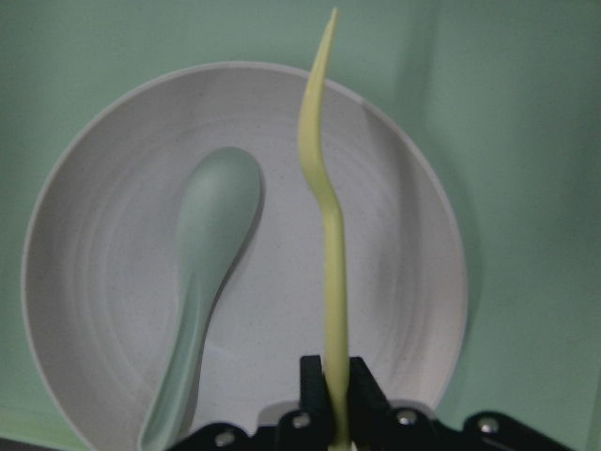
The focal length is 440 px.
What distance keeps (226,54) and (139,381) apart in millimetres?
165

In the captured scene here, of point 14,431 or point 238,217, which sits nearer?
point 238,217

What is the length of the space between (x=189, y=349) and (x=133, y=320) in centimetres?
3.1

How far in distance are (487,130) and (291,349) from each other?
0.445 feet

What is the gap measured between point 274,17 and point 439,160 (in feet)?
0.326

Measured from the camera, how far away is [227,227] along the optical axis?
0.658 ft

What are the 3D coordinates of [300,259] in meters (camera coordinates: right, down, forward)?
(-0.001, 0.015, 0.205)

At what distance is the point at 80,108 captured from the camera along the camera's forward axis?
212 mm

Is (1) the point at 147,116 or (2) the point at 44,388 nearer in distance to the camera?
(1) the point at 147,116

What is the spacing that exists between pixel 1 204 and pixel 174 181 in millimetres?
94

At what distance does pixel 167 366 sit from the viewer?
0.215 m

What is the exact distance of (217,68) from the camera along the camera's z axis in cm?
18.3

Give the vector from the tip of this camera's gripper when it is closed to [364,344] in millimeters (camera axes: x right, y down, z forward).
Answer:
(18, -2, 46)

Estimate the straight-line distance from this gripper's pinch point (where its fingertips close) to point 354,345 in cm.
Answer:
4.8

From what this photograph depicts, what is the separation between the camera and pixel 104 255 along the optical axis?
21.4cm

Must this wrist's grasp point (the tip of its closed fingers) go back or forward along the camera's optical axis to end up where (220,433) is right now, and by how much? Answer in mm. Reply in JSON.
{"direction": "back", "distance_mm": 55}

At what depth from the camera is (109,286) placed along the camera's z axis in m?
0.216

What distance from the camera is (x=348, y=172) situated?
0.198 m

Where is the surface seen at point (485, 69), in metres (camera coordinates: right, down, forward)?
(0.082, -0.070, 0.194)

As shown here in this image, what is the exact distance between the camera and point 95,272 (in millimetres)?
215

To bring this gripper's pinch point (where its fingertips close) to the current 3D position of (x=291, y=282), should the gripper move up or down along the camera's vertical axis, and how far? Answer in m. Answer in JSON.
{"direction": "up", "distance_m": 0.032}

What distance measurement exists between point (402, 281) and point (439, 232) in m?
0.029

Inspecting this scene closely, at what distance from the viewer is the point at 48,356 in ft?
0.685

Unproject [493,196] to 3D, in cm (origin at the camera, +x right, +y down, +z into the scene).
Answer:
(8.7, -1.4, 19.7)
